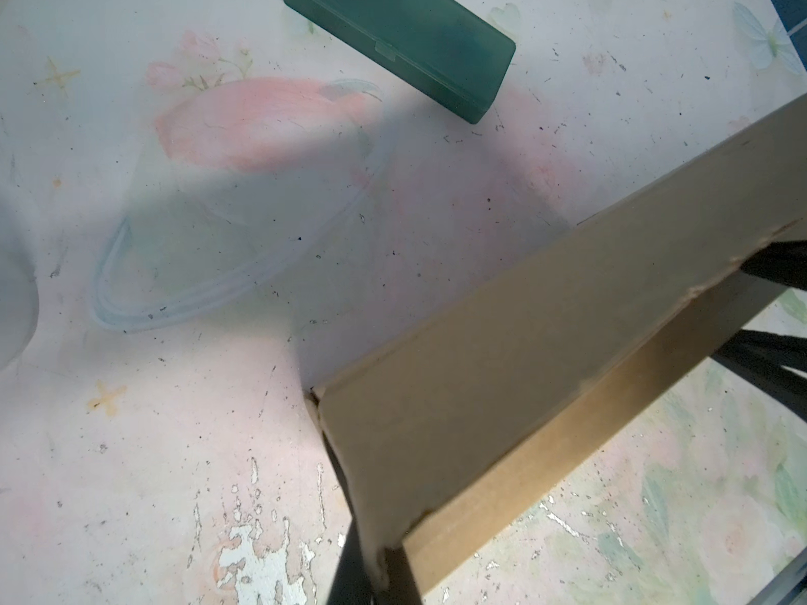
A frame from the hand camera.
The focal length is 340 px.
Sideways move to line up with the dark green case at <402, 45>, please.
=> It comes to 32 mm to the right.
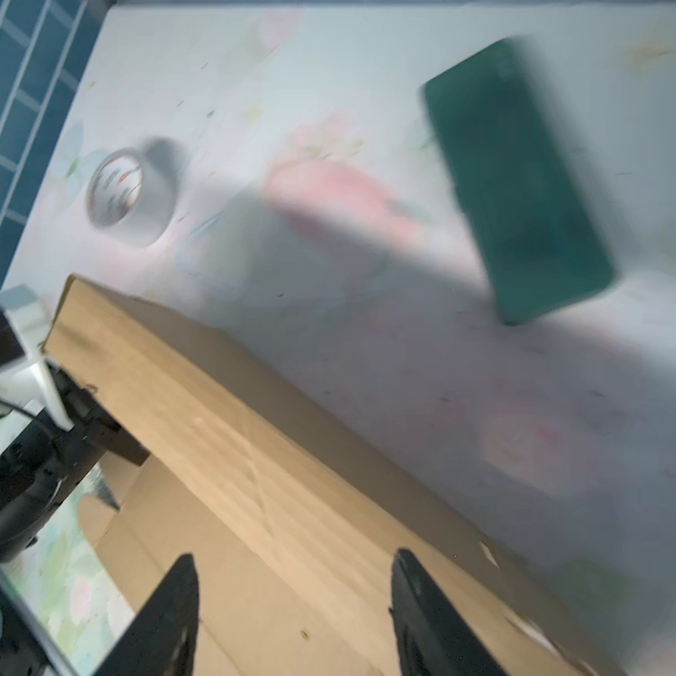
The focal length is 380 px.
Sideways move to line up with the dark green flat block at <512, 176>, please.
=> It comes to 165 mm to the right.
